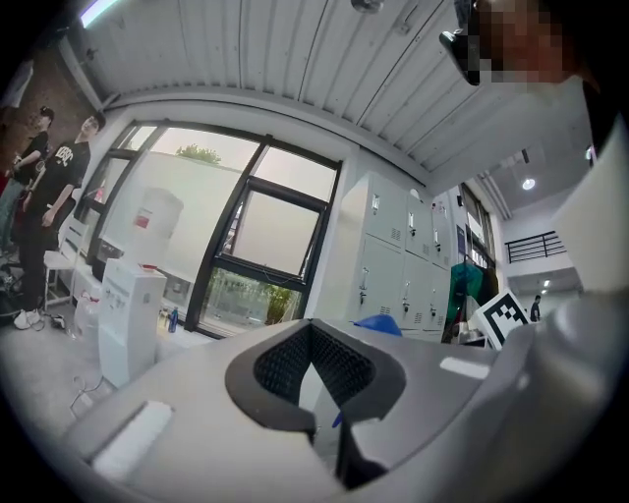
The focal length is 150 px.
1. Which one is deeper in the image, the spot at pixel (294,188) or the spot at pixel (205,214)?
the spot at pixel (294,188)
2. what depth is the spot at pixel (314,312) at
roughly 1.0 m
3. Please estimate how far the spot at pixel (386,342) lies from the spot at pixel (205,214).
roughly 1.6 m
